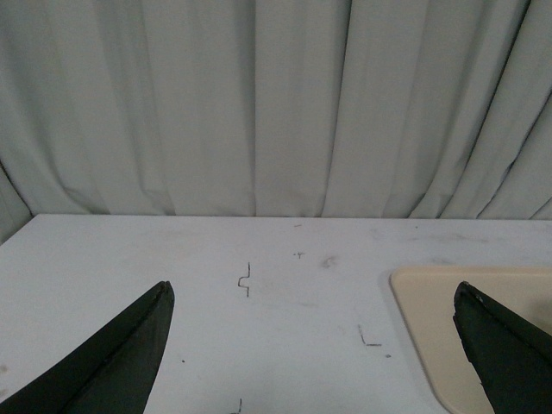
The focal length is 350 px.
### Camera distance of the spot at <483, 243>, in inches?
~22.3 in.

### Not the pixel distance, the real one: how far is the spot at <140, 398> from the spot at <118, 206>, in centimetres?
~57.7 cm.

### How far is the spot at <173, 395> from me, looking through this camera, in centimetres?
~33.7 cm.

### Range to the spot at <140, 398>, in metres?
~0.082 m.

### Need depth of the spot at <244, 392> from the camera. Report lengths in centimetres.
~34.1 cm.

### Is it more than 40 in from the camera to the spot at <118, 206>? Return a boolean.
False

